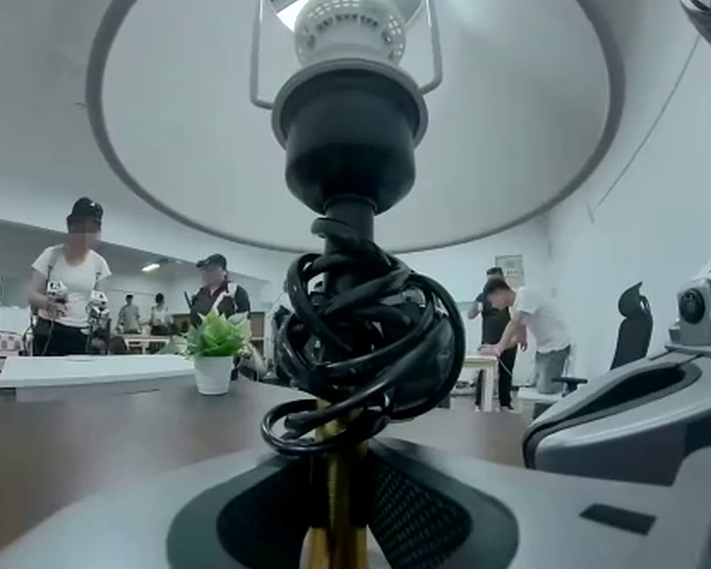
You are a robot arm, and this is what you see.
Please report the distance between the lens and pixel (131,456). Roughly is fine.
approx. 0.21 meters
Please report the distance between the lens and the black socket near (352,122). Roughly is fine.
approx. 0.11 meters
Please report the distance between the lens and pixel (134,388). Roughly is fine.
approx. 0.57 meters
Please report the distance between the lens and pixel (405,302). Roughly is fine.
approx. 0.09 meters
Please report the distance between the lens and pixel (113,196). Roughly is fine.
approx. 2.78 meters
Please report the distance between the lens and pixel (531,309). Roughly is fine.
approx. 1.94 meters
